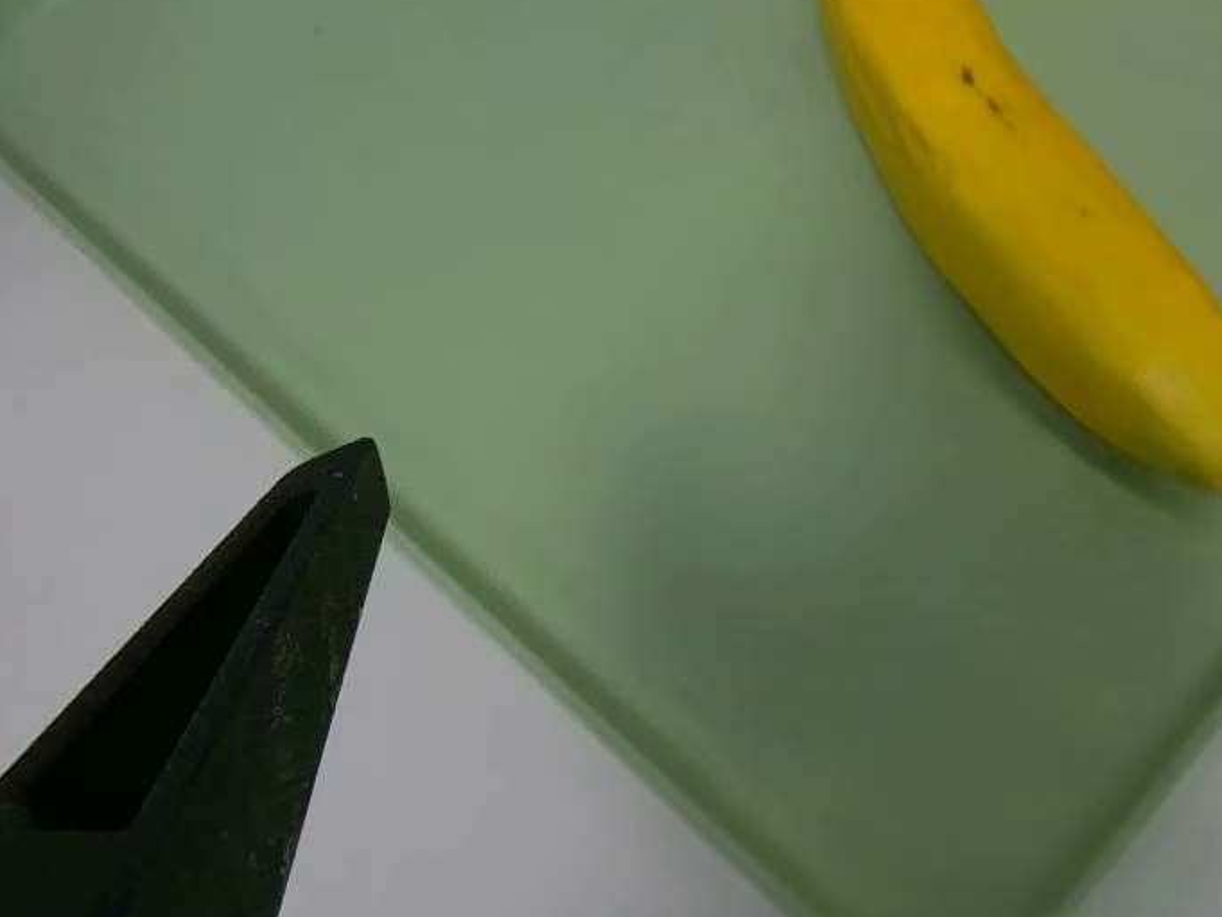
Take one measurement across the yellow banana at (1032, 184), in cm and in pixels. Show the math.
True size ≈ 3.9 cm
Endpoints: (919, 245), (1093, 152)
Size in the image = √((1093 - 919)² + (245 - 152)²) = 197 px
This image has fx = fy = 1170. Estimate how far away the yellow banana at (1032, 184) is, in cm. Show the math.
Depth = focal length · true size / size in the image = 1170 · 3.9 / 197 = 23.2 cm
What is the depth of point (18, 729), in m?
0.278
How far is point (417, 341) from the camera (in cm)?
28.7
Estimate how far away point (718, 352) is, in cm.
27.1
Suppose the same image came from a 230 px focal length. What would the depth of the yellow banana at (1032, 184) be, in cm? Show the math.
Depth = focal length · true size / size in the image = 230 · 3.9 / 197 = 4.6 cm
